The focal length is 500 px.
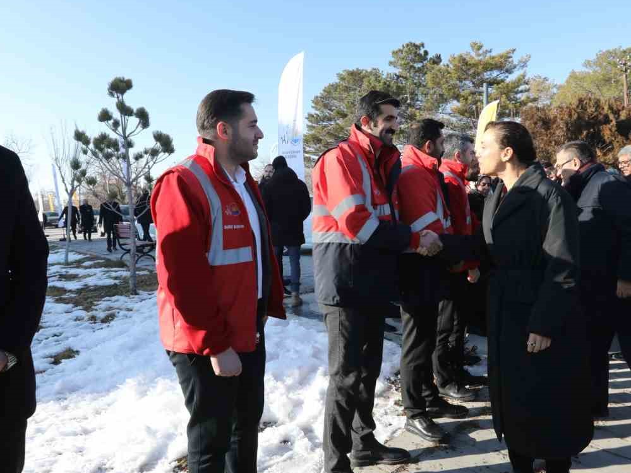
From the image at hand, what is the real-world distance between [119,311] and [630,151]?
23.4ft

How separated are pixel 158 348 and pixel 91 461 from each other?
220 cm

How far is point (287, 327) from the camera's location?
583cm

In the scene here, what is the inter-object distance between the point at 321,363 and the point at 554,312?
8.71ft

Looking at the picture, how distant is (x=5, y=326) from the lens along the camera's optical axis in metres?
1.84

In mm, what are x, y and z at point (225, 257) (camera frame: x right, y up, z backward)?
(-411, -96, -2304)

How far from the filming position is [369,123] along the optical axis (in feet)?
10.2

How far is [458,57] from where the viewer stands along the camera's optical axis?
3162 cm

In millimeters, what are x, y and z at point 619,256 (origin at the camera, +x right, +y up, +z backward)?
(2174, -142, -3494)

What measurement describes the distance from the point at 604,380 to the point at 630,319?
0.52 meters

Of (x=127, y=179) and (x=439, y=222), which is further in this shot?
(x=127, y=179)

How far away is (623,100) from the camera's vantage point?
36.4 meters

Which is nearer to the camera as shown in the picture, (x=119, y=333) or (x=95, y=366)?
(x=95, y=366)

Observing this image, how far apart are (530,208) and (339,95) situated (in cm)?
3748

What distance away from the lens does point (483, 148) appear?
2861 millimetres

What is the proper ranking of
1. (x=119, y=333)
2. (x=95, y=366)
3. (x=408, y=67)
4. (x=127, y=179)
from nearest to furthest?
1. (x=95, y=366)
2. (x=119, y=333)
3. (x=127, y=179)
4. (x=408, y=67)

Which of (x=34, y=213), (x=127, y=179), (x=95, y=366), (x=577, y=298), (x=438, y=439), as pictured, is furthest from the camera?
(x=127, y=179)

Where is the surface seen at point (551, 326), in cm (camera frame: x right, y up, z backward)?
(120, -46, -251)

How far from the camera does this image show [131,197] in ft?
31.6

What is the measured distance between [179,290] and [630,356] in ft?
10.4

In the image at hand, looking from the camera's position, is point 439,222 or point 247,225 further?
point 439,222

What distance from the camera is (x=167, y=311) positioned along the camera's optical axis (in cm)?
227

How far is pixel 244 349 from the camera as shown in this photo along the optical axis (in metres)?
2.33
